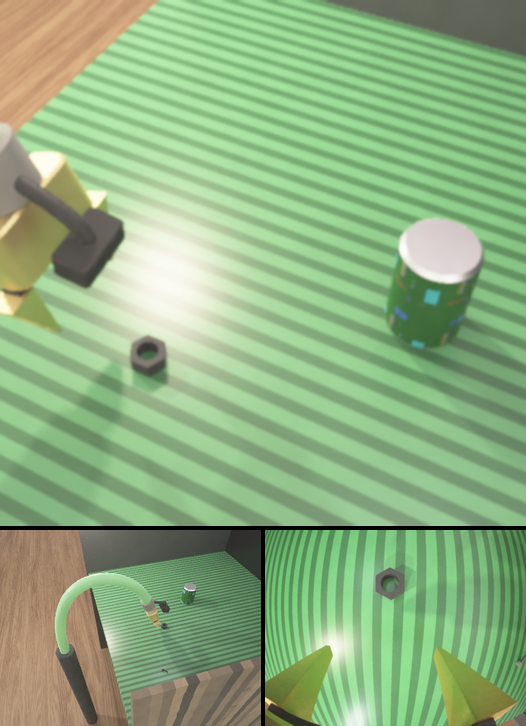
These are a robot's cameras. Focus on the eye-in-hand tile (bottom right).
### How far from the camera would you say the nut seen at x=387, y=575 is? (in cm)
13.3 centimeters

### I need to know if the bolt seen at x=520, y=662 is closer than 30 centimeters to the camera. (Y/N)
Y

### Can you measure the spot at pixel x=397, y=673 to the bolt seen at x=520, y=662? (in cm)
23.1 centimeters

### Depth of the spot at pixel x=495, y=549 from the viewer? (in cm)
12.4 centimeters

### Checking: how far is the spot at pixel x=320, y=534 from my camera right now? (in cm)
13.7 centimeters

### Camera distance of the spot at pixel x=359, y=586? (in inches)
5.9 inches

